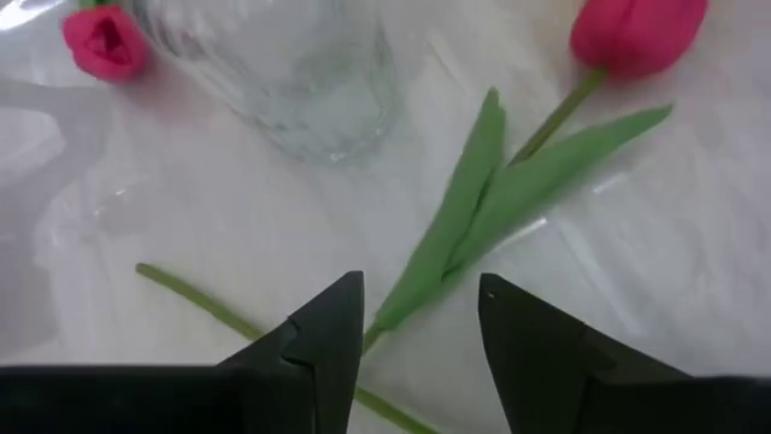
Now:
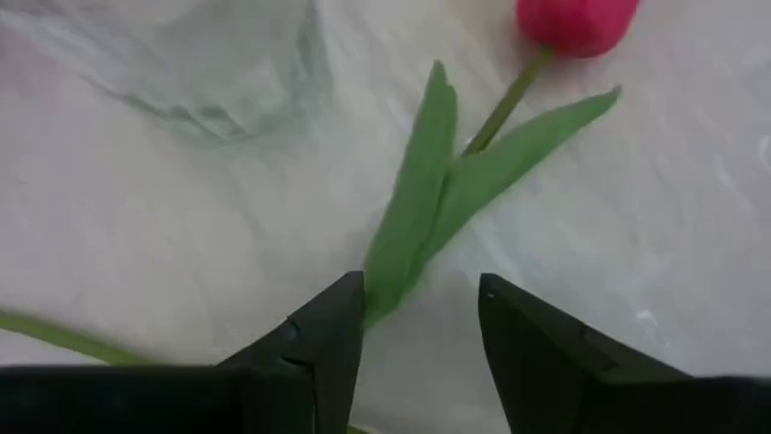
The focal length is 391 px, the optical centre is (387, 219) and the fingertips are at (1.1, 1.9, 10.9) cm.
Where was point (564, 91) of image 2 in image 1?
[624, 107]
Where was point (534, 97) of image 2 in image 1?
[590, 115]
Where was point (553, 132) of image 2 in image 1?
[595, 144]
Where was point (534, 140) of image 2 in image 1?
[574, 152]
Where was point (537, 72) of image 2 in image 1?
[590, 93]
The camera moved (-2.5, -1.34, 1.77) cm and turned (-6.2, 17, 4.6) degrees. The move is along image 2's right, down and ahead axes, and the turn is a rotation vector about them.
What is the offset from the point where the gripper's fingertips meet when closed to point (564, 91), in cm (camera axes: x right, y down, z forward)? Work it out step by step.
Same point in image 1: (624, 107)
Lens distortion: small
With the camera's turn undone = (624, 107) rotated by (6.2, -17, -4.6) degrees = (482, 63)
Disparity in x = 482 − 564 = -82 px
Pixels from centre = 482 − 387 = 95 px
Depth = (focal length × move right − pixels from centre × move ahead) ÷ disparity = (391 × (-2.5) − 95 × 1.77) ÷ (-82) = (-977.5 − 168.15) ÷ (-82) = -1145.65 ÷ (-82) = 14.0 cm
Right of the camera = (x − centre x) × depth ÷ focal length = (564 − 387) × 14.0 ÷ 391 = 6.3 cm
Down from the camera = (y − centre y) × depth ÷ focal length = (91 − 219) × 14.0 ÷ 391 = -4.6 cm
Offset = (right, down, depth) − fingertips = (6.3, -4.6, 14.0) − (1.1, 1.9, 10.9) = (5.2, -6.5, 3.1) cm
Would closing now pinch that exact spot? no
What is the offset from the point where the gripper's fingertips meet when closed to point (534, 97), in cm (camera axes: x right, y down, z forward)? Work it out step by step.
Same point in image 1: (590, 115)
Lens distortion: small
With the camera's turn undone = (590, 115) rotated by (6.2, -17, -4.6) degrees = (454, 70)
Disparity in x = 454 − 534 = -80 px
Pixels from centre = 454 − 387 = 67 px
Depth = (focal length × move right − pixels from centre × move ahead) ÷ disparity = (391 × (-2.5) − 67 × 1.77) ÷ (-80) = (-977.5 − 118.59) ÷ (-80) = -1096.09 ÷ (-80) = 13.7 cm
Right of the camera = (x − centre x) × depth ÷ focal length = (534 − 387) × 13.7 ÷ 391 = 5.2 cm
Down from the camera = (y − centre y) × depth ÷ focal length = (97 − 219) × 13.7 ÷ 391 = -4.3 cm
Offset = (right, down, depth) − fingertips = (5.2, -4.3, 13.7) − (1.1, 1.9, 10.9) = (4.1, -6.2, 2.8) cm
Would closing now pinch that exact spot? no
